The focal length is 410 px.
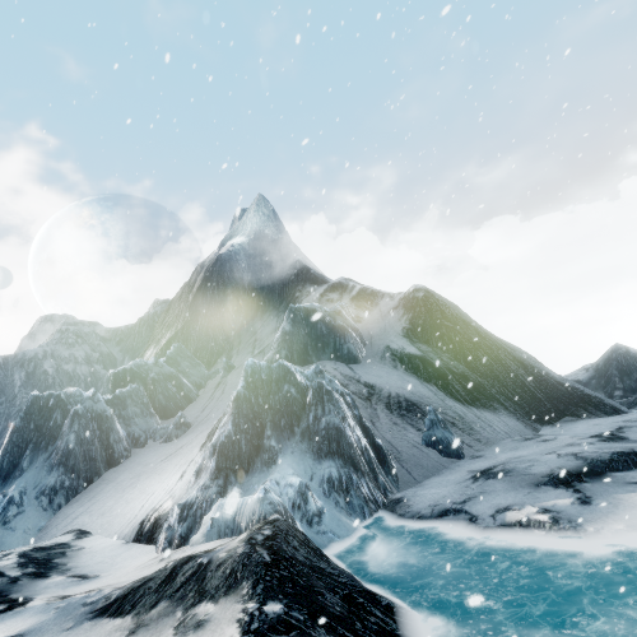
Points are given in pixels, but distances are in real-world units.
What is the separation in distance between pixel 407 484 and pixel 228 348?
2424 cm

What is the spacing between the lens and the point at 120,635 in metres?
5.99

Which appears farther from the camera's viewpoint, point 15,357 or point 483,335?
point 15,357

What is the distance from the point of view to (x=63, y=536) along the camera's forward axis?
48.3 ft

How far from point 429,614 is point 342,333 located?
1885 cm

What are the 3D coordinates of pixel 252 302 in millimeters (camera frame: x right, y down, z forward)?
(-6720, -1527, 40836)

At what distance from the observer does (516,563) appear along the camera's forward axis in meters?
7.83

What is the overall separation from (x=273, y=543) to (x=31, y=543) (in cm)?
1428

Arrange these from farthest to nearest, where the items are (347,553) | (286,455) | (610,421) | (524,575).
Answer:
1. (610,421)
2. (286,455)
3. (347,553)
4. (524,575)

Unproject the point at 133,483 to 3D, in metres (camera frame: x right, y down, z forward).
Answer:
(-8.60, 7.66, 18.41)

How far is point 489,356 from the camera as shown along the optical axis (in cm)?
2440

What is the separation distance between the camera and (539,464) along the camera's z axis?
12.2m

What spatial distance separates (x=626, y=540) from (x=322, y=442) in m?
8.71

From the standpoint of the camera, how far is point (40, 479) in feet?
62.5

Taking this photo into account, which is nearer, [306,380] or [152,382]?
[306,380]

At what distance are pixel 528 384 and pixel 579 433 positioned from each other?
7065mm

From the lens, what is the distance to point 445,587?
750 centimetres

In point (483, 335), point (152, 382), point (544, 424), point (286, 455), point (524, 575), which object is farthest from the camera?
point (152, 382)

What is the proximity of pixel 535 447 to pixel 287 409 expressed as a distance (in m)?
9.31

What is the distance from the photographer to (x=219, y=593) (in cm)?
609

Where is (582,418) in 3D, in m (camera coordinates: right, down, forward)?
(13.17, 5.05, 21.35)

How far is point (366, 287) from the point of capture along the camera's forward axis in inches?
1370

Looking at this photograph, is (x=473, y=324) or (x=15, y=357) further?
(x=15, y=357)
